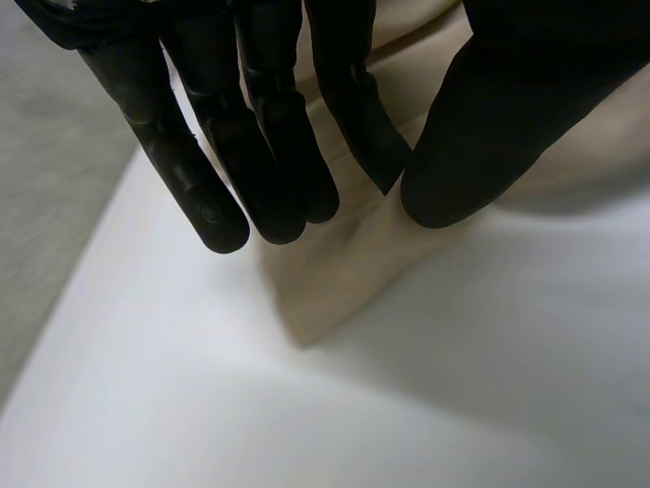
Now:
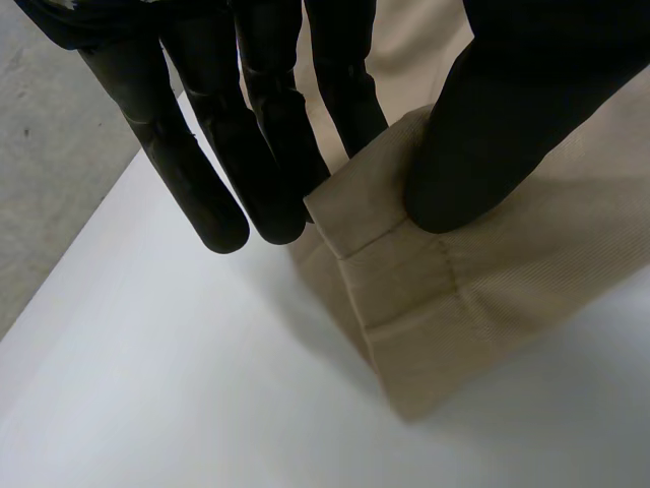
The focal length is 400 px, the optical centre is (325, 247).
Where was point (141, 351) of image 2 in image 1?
out of view
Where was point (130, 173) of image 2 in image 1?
[56, 321]
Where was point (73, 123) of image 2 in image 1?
out of view
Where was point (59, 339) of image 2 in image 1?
out of view
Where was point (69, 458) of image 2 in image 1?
out of view
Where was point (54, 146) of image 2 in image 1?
out of view
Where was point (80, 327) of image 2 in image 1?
out of view
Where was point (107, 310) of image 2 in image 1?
out of view
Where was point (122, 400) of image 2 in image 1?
out of view
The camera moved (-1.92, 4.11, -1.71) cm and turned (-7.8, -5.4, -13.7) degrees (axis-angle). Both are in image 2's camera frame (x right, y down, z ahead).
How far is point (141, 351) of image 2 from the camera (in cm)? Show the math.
Same point in image 1: out of view, so can't triangulate
Estimated depth ~ 23.7 cm
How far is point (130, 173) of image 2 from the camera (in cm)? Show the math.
Same point in image 1: (56, 321)
Lens distortion: small
Without the rotation = (56, 321) rotated by (7.8, 5.4, 13.7) degrees = (106, 207)
Parallax in y = 207 - 173 = 34 px
Pixels from centre = 207 - 247 = -40 px
Depth = (focal length * move down - pixels from centre * move ahead) / parallax = (400 * 4.11 - (-40) * (-1.71)) / 34 = (1644 - 68.4) / 34 = 1575.6 / 34 = 46.3 cm
